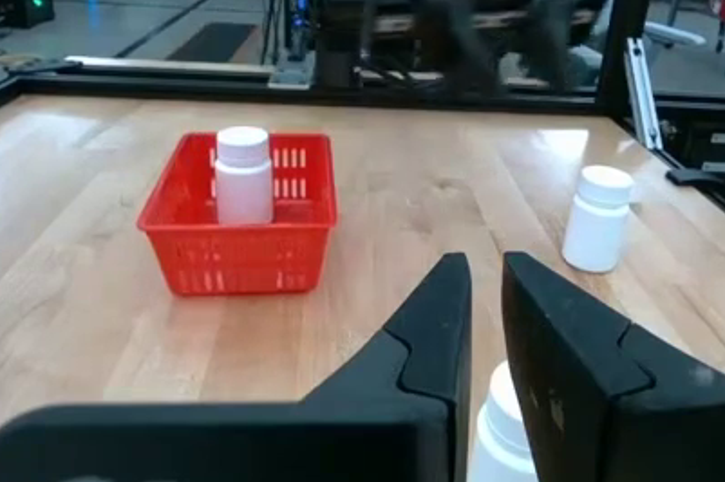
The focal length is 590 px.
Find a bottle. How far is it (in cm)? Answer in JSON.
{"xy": [595, 228], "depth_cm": 41.5}
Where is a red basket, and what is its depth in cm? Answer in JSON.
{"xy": [223, 260], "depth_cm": 35.3}
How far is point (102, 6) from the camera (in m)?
4.414
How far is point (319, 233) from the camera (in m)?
0.347
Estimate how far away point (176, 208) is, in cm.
39.5
